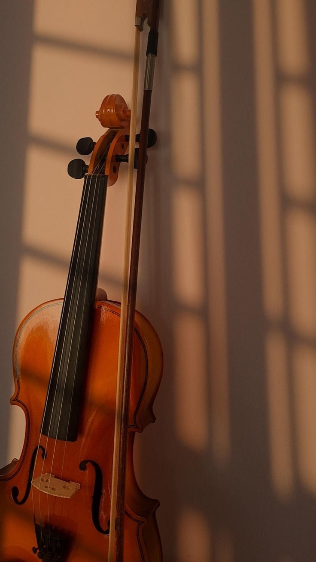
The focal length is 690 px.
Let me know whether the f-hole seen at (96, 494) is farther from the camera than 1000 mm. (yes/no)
no
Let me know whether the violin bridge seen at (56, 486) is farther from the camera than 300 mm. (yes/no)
yes
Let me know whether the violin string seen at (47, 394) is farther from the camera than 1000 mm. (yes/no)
no
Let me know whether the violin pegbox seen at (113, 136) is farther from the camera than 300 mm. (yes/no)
yes
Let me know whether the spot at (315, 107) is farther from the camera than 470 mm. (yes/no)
yes
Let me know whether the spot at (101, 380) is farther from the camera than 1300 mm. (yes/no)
no
